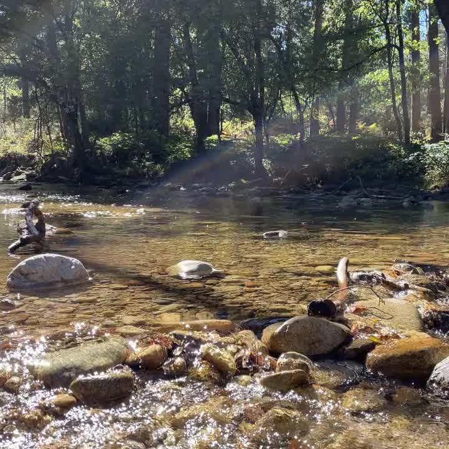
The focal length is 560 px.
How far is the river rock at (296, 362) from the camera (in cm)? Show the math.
Edges: (275, 362), (312, 364)
Physical size ≈ 25.8 cm
Size in the image = sqrt((312 - 275)^2 + (364 - 362)^2) = 37 px
Distance from the camera = focal length * physical size / size in the image = 560 * 25.8 / 37 = 390.5 cm
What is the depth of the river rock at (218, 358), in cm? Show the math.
Edges: (203, 345), (236, 372)
Physical size ≈ 29.5 cm
Size in the image = sqrt((236 - 203)^2 + (372 - 345)^2) = 43 px
Distance from the camera = focal length * physical size / size in the image = 560 * 29.5 / 43 = 384.2 cm
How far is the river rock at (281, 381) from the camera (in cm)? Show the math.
Edges: (260, 384), (309, 377)
Physical size ≈ 32.0 cm
Size in the image = sqrt((309 - 260)^2 + (384 - 377)^2) = 49 px
Distance from the camera = focal length * physical size / size in the image = 560 * 32.0 / 49 = 365.7 cm
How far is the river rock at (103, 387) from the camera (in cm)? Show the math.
Edges: (71, 393), (136, 378)
Physical size ≈ 40.6 cm
Size in the image = sqrt((136 - 71)^2 + (393 - 378)^2) = 67 px
Distance from the camera = focal length * physical size / size in the image = 560 * 40.6 / 67 = 339.3 cm
